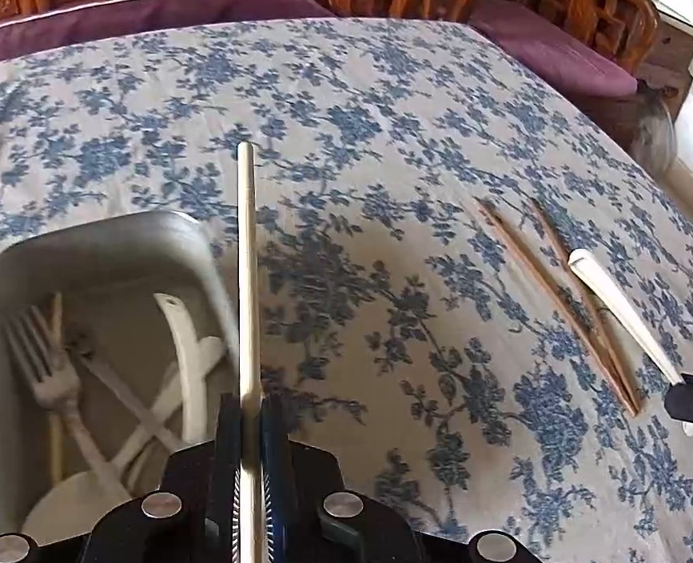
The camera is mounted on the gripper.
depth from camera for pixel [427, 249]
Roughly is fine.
354 millimeters.
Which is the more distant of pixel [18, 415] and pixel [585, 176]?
Pixel [585, 176].
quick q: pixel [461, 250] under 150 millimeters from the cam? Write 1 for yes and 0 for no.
0
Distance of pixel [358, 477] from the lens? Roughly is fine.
236 millimeters.
